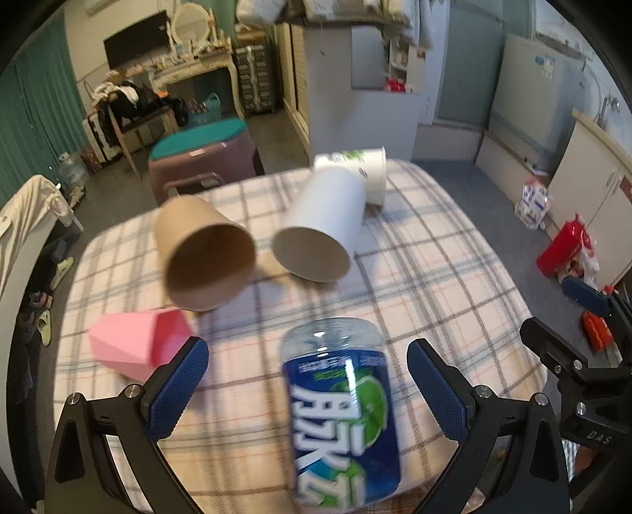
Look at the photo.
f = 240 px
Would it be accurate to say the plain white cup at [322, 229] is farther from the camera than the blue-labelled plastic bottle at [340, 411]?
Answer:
yes
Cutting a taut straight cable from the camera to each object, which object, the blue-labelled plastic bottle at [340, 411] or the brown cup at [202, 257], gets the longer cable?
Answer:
the brown cup
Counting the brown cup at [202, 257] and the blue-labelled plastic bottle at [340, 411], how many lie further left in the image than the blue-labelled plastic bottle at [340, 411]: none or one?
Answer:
one
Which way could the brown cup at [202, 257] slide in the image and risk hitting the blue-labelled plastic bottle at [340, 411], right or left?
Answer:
right
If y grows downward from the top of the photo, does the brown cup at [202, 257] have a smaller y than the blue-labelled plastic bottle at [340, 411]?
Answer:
yes
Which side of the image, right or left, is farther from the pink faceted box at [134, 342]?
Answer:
right
